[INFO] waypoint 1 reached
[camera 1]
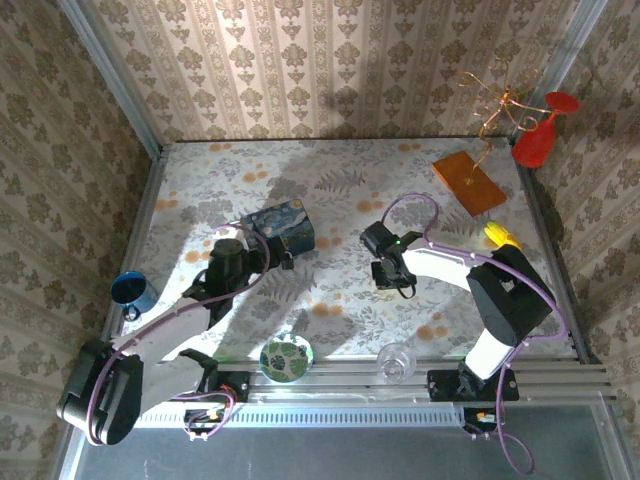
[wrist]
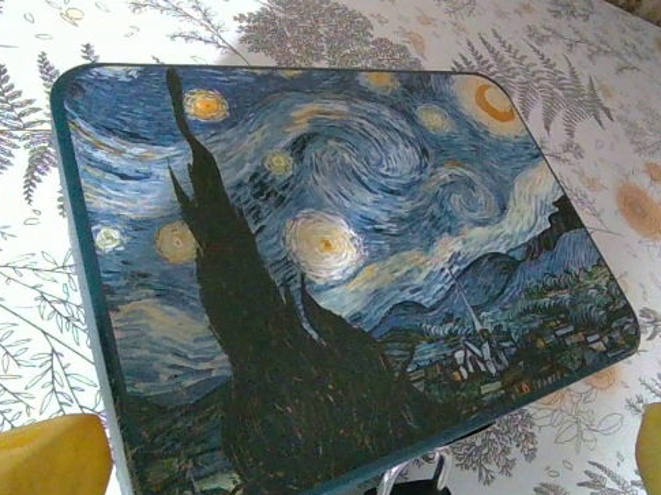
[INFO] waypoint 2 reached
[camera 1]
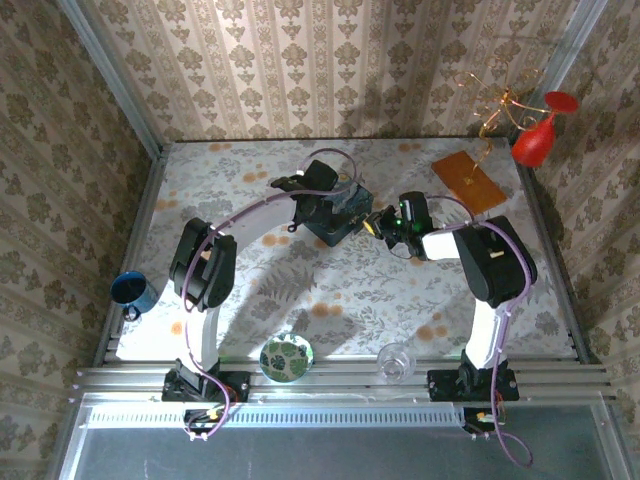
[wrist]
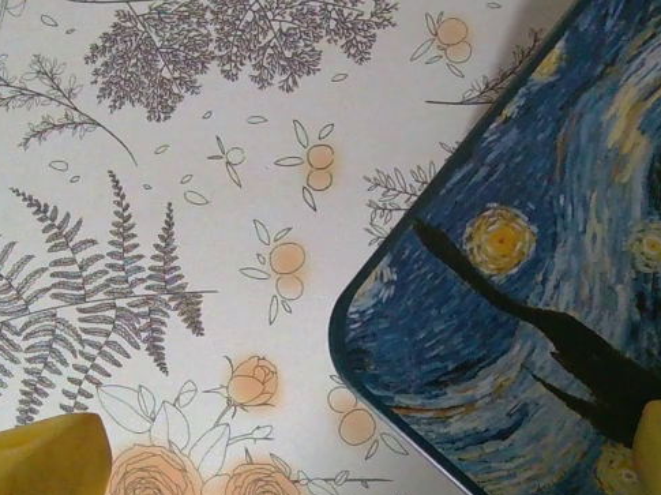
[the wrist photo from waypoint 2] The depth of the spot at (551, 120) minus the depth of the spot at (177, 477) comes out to -7.4 centimetres.
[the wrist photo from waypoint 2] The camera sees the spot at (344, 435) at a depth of 17.8 centimetres.
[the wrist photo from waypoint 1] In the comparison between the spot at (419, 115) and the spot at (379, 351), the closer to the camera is the spot at (379, 351).
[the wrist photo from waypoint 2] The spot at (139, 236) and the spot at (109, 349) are 4.3 centimetres apart.
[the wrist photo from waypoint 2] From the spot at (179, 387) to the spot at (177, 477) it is 3.1 centimetres.
